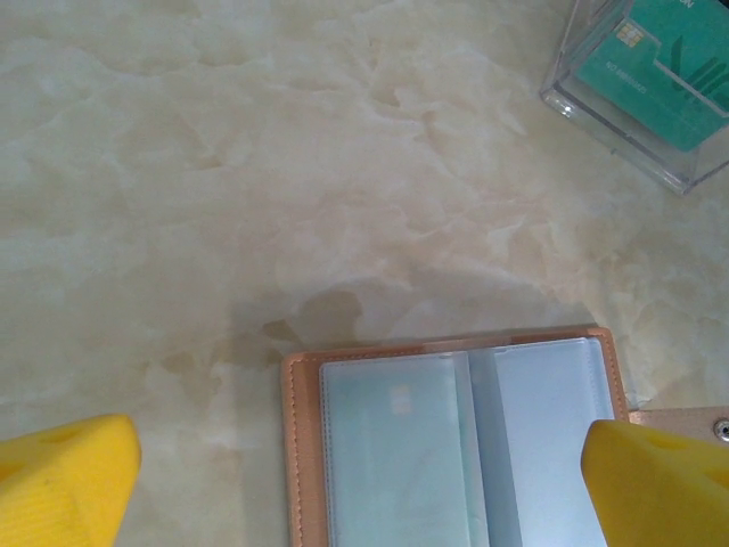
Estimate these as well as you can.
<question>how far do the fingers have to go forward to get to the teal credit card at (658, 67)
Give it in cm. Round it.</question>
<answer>~18cm.</answer>
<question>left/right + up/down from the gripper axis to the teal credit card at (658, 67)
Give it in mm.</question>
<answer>Right: 151mm and up: 69mm.</answer>
